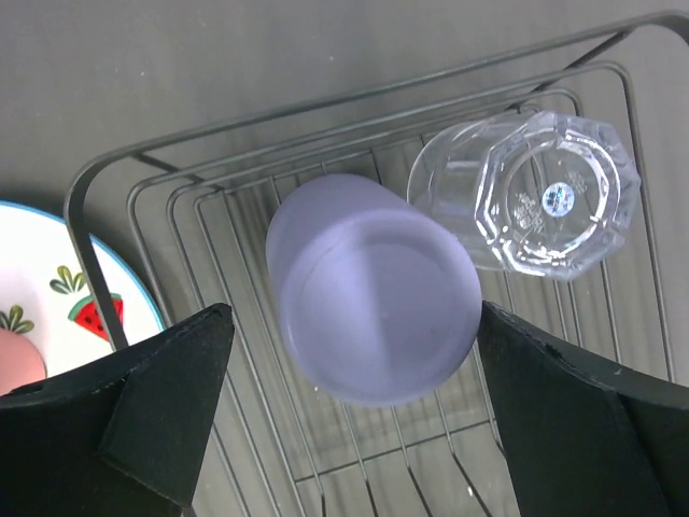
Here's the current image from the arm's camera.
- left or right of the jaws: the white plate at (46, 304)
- Left.
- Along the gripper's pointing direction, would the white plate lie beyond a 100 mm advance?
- No.
